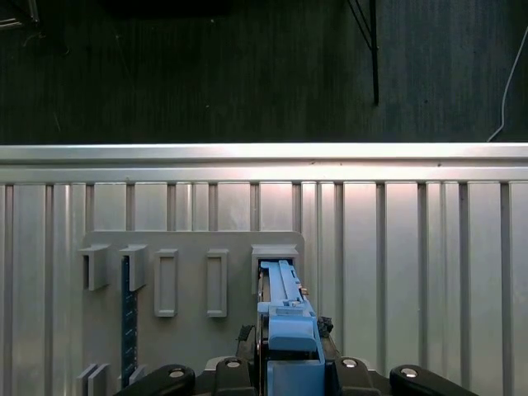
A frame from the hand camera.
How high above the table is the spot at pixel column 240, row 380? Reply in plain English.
Its height is 8.3 inches.
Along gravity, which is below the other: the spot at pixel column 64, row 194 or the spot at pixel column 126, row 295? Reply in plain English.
It's the spot at pixel column 64, row 194.
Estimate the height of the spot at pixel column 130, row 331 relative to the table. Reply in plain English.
It's 0.8 inches up.
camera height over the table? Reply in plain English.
The camera is at 12.2 inches.
